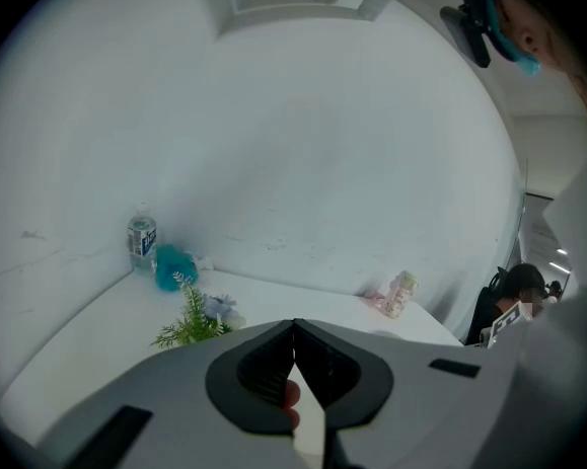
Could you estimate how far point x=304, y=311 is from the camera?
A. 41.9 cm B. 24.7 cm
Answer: A.
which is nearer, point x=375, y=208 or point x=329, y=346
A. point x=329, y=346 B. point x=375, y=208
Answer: A.
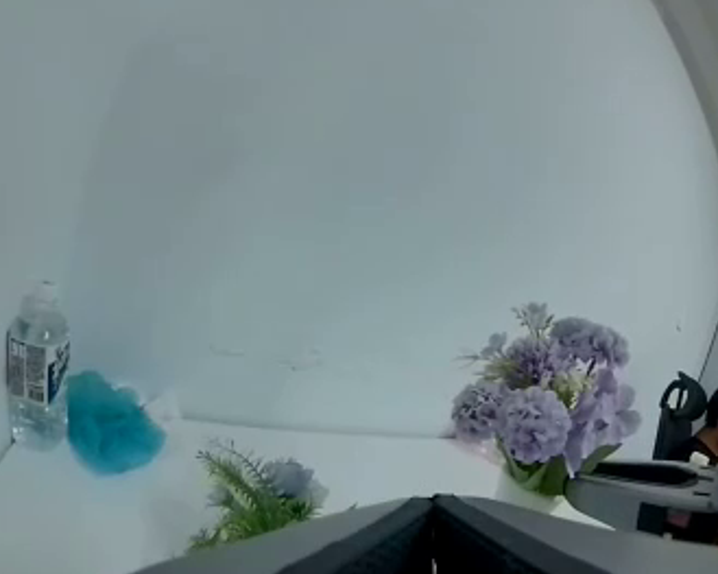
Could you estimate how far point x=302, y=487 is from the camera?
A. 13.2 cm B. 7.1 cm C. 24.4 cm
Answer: C.
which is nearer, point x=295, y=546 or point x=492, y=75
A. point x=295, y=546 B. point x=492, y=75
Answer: A.
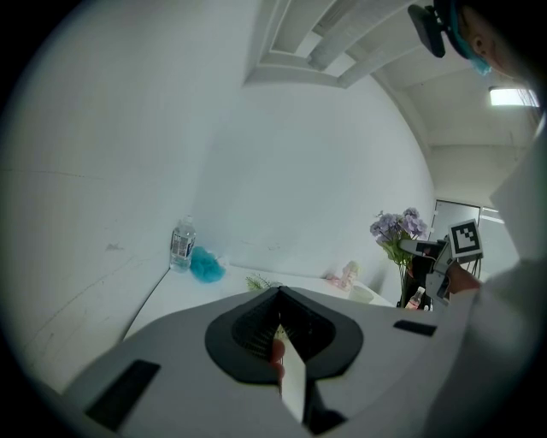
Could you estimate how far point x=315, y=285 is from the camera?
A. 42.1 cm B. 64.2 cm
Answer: B.
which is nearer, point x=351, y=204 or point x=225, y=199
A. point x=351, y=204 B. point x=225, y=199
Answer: B.
